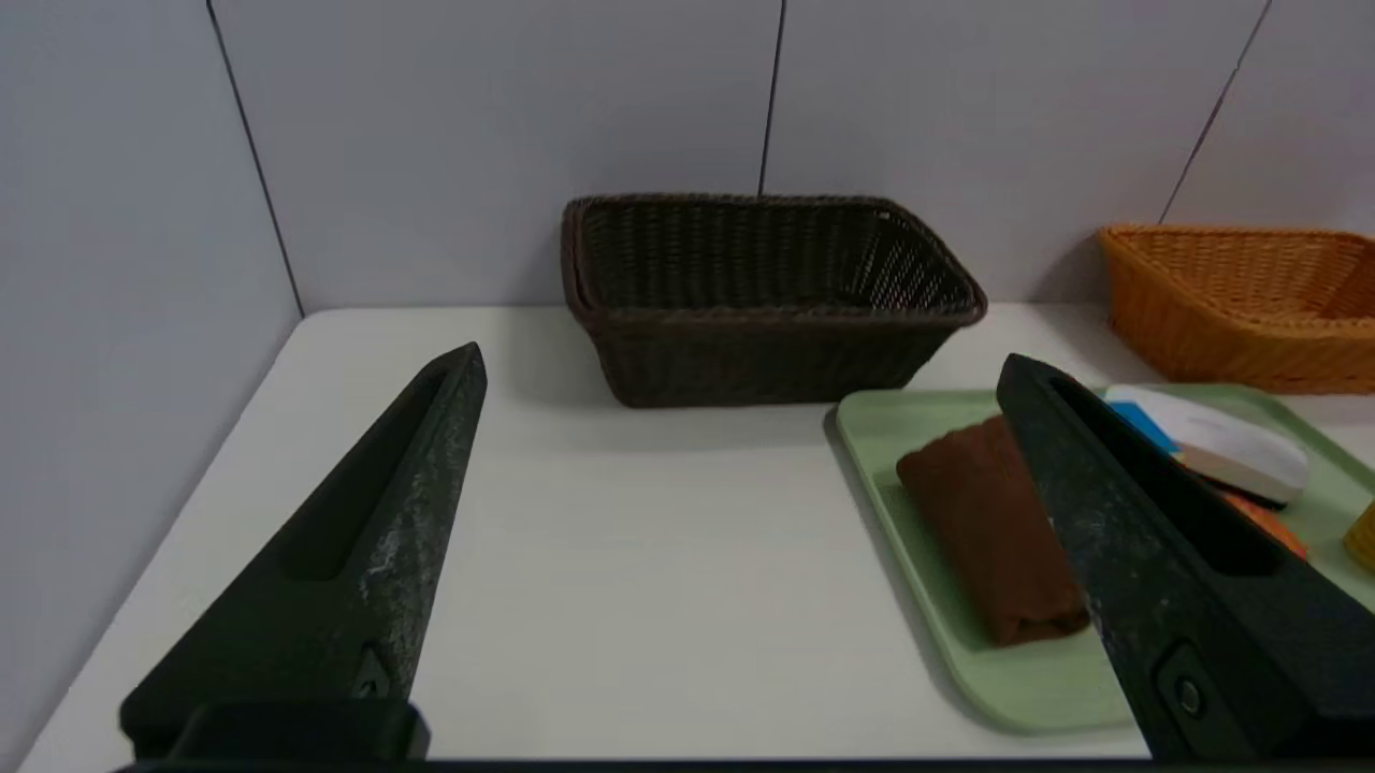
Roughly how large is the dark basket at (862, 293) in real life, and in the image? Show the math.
Actual size ≈ 28.9 cm
Opposite edges: (567, 300), (985, 300)
Size in the image = 985 − 567 = 418 px
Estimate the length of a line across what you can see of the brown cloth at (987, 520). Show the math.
Actual size ≈ 12.4 cm
Opposite edges: (945, 435), (1046, 638)
Size in the image = √((1046 − 945)² + (638 − 435)²) = 227 px
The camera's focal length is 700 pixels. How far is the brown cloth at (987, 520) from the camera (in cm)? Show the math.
Distance = focal length × actual size / size in the image = 700 × 12.4 / 227 = 38.2 cm
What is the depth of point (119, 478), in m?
0.368
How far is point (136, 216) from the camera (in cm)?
38.6
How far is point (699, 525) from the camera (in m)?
0.433
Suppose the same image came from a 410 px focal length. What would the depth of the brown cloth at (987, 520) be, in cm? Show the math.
Distance = focal length × actual size / size in the image = 410 × 12.4 / 227 = 22.4 cm
